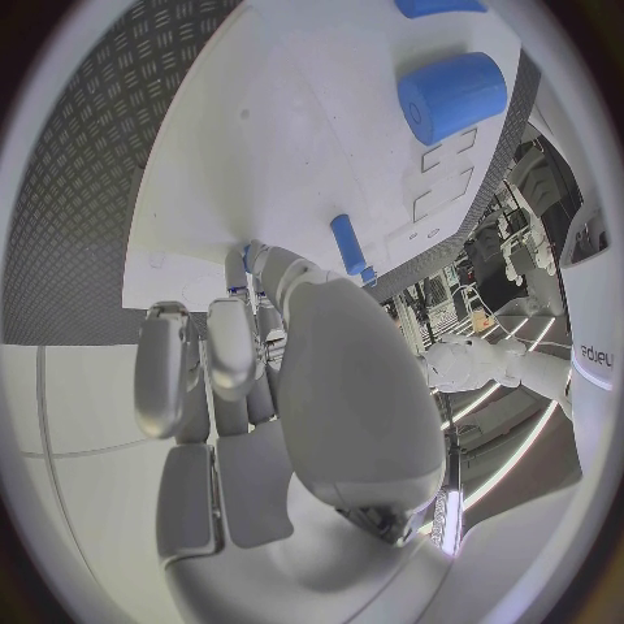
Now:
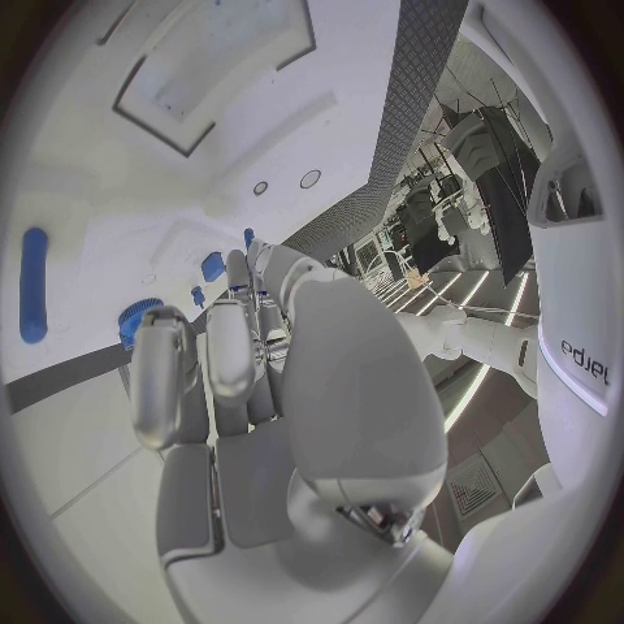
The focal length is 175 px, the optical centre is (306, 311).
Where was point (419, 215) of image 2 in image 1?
[487, 251]
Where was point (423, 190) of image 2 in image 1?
[491, 225]
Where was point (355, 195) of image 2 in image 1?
[446, 240]
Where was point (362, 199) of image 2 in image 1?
[449, 242]
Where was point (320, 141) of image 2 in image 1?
[443, 213]
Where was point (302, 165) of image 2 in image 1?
[431, 225]
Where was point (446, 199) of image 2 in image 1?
[514, 235]
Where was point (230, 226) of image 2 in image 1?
[386, 252]
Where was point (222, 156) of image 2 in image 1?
[409, 218]
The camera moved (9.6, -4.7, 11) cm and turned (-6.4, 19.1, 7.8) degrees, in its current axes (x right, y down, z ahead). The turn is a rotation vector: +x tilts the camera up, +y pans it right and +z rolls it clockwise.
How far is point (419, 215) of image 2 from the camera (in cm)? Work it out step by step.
Match in image 1: (487, 251)
Lens distortion: too large to triangulate
Depth by eye ≈ 151.4 cm
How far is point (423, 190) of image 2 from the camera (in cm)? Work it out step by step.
Match in image 1: (491, 225)
Lens distortion: too large to triangulate
Depth by eye ≈ 140.7 cm
